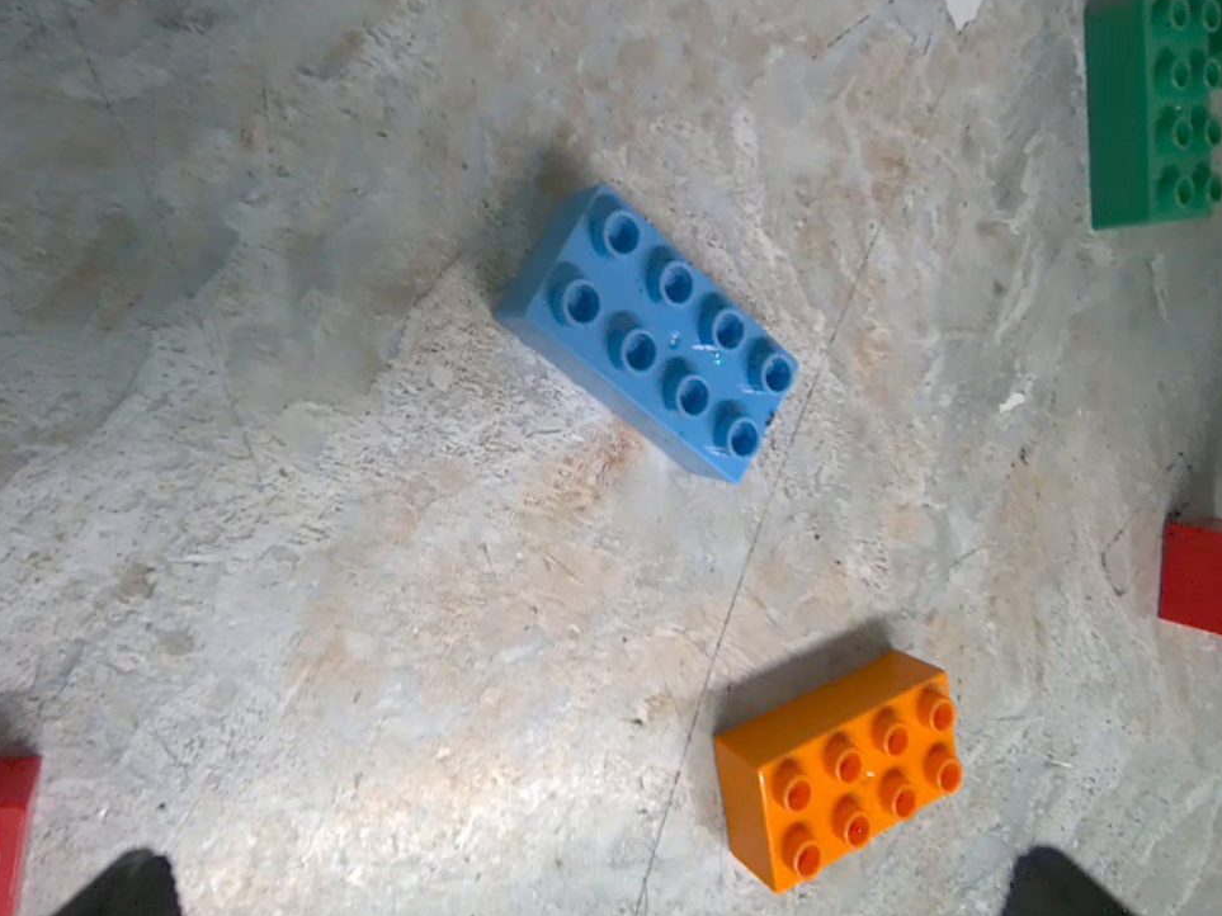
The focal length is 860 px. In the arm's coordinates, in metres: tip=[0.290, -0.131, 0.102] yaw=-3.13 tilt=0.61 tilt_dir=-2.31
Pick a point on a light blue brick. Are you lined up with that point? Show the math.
Light blue brick: at (608, 303)
Where the gripper would land if lowered straight down: (395, 637)
Offset right in the picture: about 0.040 m
Offset up in the picture: about 0.066 m
Picture right, in the arm's axes = (cos(yaw), sin(yaw)) = (cos(-3.13), sin(-3.13)) = (-1.000, -0.012)
Picture up, in the arm's axes = (-sin(yaw), cos(yaw)) = (0.012, -1.000)
Move = offset right * picture right + offset up * picture up = 0.040 * (-1.000, -0.012) + 0.066 * (0.012, -1.000) = (-0.039, -0.066) m
New position = tip + move = (0.290, -0.131) + (-0.039, -0.066) = (0.251, -0.197) m
Distance to move = sqrt((-0.039)^2 + (-0.066)^2) = 0.077 m
Lined up (within 0.02 m)? 0.077 >= 0.02, so no
